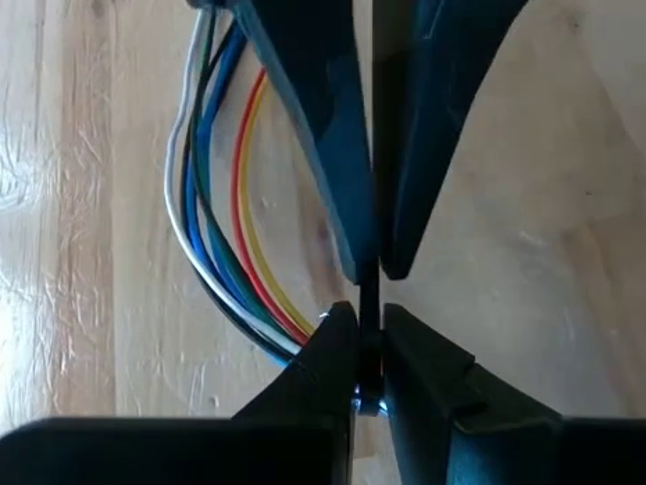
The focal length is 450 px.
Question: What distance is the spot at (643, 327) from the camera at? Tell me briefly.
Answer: From the lens, the spot at (643, 327) is about 11.0 centimeters away.

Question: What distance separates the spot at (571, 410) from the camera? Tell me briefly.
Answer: The distance between the lens and the spot at (571, 410) is 11.0 centimeters.

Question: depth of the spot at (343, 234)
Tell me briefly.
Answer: From where the picture was taken, the spot at (343, 234) is about 9.6 centimeters away.

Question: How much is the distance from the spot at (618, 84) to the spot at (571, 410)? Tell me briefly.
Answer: The distance from the spot at (618, 84) to the spot at (571, 410) is 9.4 centimeters.

